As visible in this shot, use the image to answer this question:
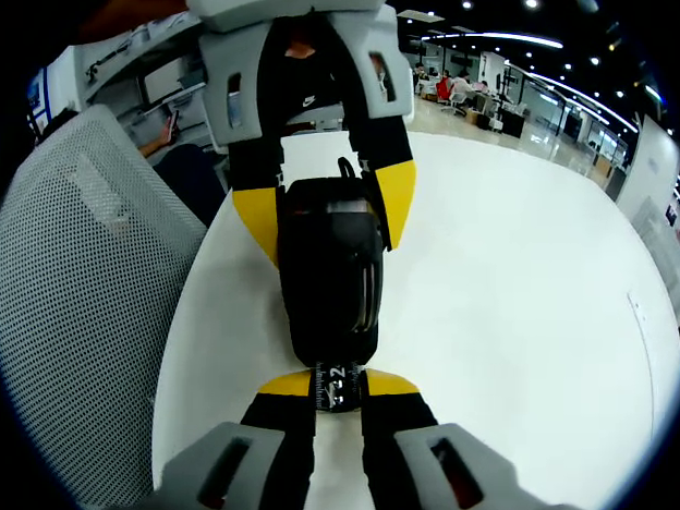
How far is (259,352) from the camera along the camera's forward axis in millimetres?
133

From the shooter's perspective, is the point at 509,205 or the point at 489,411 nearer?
the point at 489,411

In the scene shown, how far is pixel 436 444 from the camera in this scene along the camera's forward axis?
4.6 cm

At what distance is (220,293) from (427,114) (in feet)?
14.283

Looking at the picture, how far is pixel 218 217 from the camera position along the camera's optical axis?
0.771ft

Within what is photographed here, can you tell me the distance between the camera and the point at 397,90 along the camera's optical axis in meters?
0.081

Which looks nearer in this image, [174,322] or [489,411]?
[489,411]

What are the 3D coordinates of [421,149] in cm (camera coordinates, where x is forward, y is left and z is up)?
(35.0, -13.9, 18.2)

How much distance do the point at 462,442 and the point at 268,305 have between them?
0.145 metres

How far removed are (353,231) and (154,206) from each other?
208 mm

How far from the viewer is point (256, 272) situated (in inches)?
7.03

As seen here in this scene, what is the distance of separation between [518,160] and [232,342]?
1.960ft

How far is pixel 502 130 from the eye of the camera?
3207 millimetres

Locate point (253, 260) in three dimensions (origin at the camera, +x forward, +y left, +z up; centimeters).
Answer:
(18.8, 7.4, -0.5)

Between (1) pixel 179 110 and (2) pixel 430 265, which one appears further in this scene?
(1) pixel 179 110

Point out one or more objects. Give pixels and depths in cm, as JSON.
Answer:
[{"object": "blade", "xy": [334, 384], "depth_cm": 9.8}]

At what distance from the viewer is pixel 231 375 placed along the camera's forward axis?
0.398 feet

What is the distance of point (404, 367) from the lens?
124 mm
